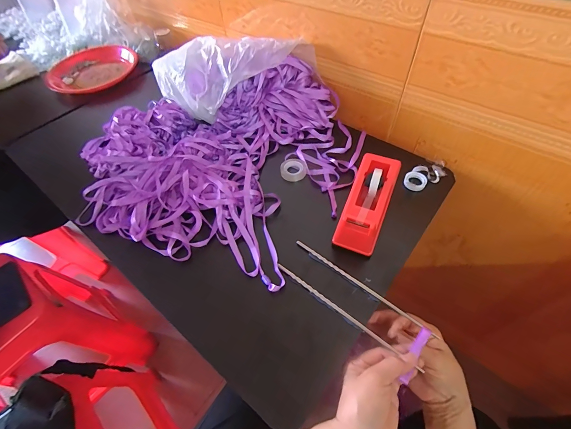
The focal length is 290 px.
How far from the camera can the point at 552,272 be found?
1.975 feet

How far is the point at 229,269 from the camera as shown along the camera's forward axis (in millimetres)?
429

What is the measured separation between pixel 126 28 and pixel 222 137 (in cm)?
62.7

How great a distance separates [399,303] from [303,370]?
62.5 centimetres

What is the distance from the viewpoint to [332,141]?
58.4 cm

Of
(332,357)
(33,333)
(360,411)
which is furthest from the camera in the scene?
(33,333)

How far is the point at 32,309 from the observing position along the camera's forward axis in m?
0.728

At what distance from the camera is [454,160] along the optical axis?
1.820 ft

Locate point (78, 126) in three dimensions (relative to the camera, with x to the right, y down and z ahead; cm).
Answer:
(-61.0, -26.1, 85.3)

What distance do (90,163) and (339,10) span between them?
21.21 inches

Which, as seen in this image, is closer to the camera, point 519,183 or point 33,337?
point 519,183

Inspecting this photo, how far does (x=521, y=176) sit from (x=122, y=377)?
1.077m

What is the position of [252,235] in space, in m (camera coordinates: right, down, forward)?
(-0.052, 0.033, 0.461)

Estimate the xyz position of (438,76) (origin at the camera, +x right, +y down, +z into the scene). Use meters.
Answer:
(0.252, -0.228, 0.477)

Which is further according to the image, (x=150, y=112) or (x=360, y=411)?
(x=150, y=112)

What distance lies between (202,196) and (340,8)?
0.404 meters

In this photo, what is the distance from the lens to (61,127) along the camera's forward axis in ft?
2.560

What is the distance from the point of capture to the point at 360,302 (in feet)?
1.286

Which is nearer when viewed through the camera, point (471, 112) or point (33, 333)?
point (471, 112)

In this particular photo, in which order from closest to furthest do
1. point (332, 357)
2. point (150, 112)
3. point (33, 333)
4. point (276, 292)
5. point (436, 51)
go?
point (332, 357), point (276, 292), point (436, 51), point (150, 112), point (33, 333)

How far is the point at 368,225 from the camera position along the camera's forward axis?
0.391 m

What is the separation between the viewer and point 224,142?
1.914 feet

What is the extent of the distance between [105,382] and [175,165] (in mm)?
642
